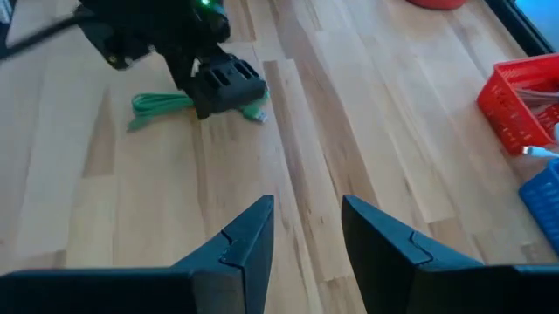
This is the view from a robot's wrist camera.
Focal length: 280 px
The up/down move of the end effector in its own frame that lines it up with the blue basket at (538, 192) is 0.086 meters down.
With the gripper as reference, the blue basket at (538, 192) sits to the right.
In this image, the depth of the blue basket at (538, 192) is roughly 0.304 meters.
